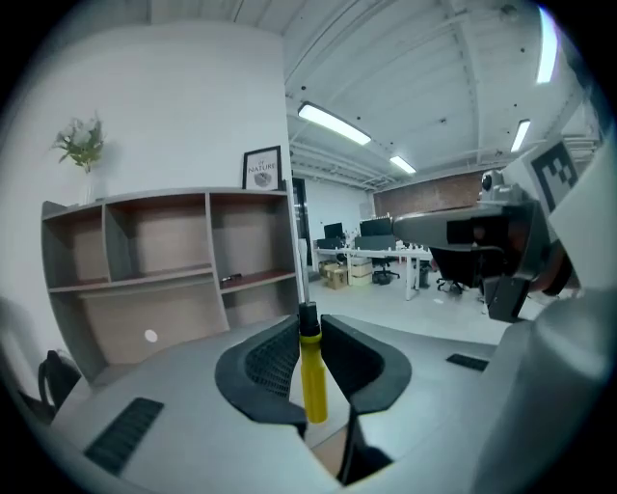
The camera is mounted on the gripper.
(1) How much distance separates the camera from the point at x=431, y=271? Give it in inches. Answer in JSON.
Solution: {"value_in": 117.3}
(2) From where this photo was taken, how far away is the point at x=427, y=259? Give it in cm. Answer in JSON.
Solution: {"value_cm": 172.2}
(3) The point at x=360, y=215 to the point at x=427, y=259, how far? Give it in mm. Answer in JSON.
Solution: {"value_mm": 3490}
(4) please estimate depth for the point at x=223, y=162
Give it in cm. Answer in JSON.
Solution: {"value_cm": 47.2}
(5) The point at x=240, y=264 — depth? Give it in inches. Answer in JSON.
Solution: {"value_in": 20.5}
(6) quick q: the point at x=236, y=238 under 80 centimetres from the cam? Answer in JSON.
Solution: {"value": true}
